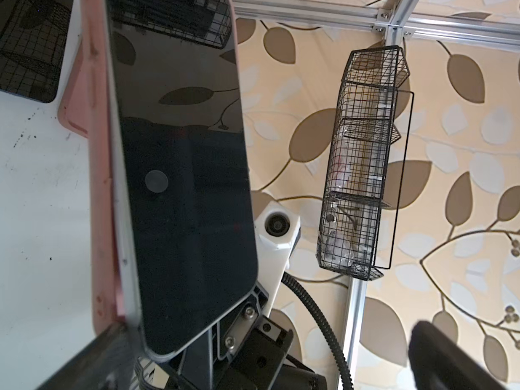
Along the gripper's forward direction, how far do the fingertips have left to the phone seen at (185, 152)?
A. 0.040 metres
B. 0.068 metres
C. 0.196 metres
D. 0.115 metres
A
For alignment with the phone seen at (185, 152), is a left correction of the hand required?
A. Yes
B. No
A
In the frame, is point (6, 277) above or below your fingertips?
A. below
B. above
B
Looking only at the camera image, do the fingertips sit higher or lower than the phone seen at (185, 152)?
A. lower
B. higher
A
